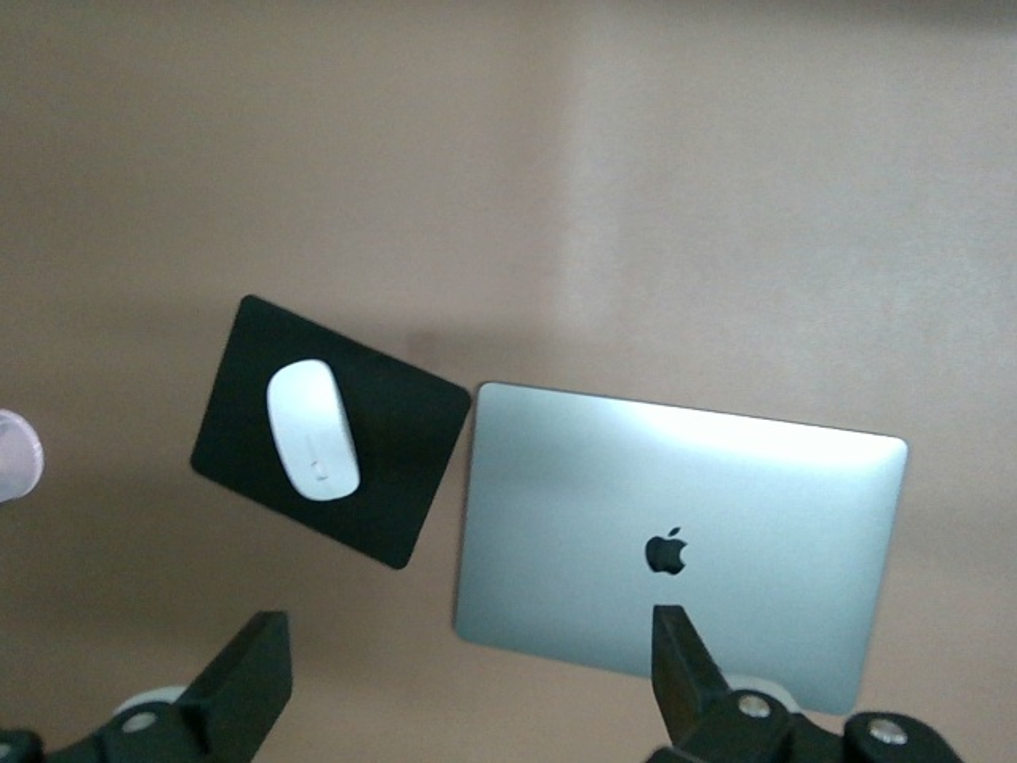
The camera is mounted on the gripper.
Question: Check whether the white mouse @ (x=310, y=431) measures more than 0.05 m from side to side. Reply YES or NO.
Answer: YES.

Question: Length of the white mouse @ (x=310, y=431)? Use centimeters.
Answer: 11.1 cm.

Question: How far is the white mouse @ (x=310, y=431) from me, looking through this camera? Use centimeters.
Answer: 47.4 cm.

